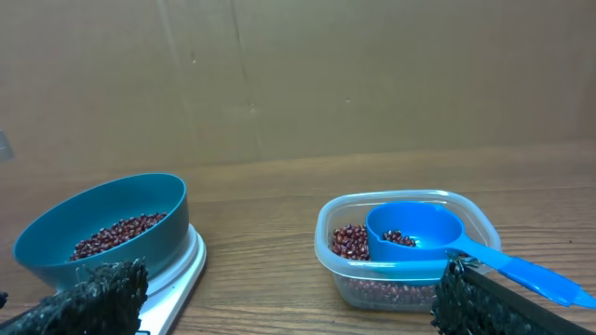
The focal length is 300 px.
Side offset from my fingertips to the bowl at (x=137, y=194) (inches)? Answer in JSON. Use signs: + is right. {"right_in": -8.4}
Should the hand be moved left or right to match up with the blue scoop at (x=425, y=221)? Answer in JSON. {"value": "right"}
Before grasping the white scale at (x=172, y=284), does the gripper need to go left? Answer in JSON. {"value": true}
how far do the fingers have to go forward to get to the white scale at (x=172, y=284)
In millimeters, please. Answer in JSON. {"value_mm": 168}
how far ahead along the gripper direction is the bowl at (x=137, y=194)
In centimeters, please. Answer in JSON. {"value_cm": 27.6}
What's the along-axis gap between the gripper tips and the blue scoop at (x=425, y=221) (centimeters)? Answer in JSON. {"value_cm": 19.4}
